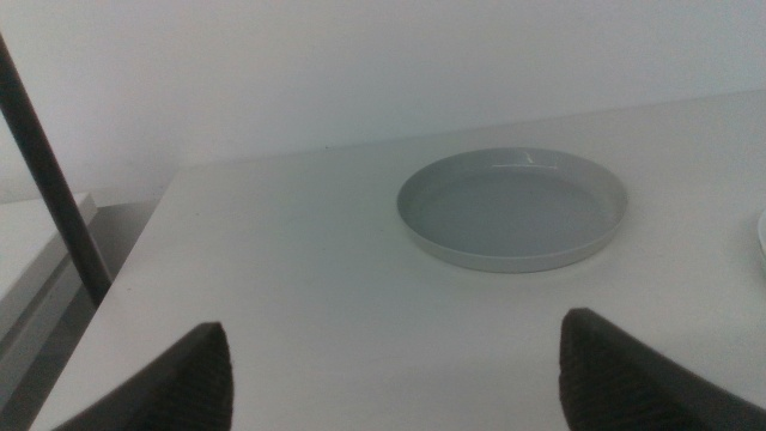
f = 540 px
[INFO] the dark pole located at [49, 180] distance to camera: 392 mm
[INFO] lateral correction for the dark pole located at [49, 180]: left
